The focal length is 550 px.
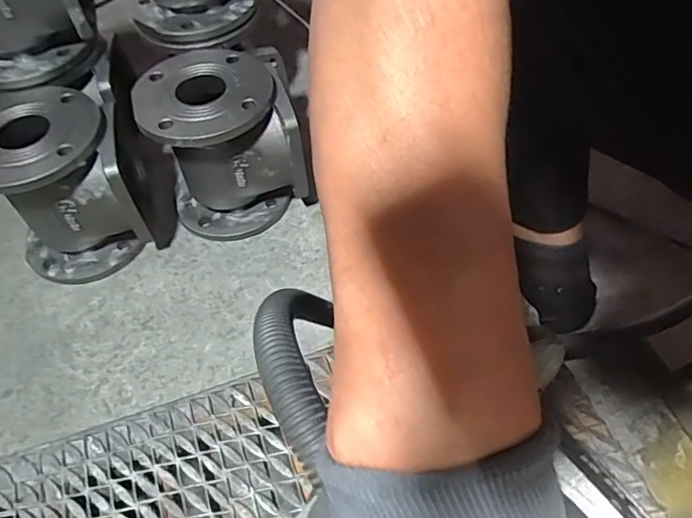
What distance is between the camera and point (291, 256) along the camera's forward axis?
0.76 m

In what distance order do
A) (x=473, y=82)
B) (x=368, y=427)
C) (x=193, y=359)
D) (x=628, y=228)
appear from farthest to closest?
(x=628, y=228) > (x=193, y=359) > (x=473, y=82) > (x=368, y=427)

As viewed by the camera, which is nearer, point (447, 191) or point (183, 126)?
point (447, 191)

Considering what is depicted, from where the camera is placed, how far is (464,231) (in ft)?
0.57

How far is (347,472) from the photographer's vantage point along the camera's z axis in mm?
165

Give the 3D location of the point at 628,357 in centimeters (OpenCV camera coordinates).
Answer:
(31.6, 11.0, 61.4)

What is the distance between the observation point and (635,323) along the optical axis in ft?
2.05

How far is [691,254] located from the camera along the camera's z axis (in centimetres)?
72.7

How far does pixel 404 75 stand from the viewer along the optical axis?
0.18m

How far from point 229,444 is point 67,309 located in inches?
16.18

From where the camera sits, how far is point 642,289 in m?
0.71

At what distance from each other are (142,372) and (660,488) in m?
0.59

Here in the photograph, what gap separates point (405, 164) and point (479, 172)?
25 mm

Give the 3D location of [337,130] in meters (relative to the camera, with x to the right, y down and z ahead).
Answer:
(-0.003, -0.046, 0.194)

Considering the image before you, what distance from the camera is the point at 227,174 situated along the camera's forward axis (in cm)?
72.9

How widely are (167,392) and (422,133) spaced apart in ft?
1.87

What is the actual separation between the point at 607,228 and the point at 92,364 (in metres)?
0.70

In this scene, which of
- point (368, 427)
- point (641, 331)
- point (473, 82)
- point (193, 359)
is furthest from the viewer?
point (193, 359)

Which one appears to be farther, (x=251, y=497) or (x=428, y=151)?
(x=251, y=497)

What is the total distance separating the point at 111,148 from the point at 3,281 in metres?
0.28

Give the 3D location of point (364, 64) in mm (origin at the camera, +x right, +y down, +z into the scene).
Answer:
(6, -68, 190)

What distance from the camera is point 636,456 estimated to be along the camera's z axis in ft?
1.94

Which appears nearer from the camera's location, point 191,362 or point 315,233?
point 191,362
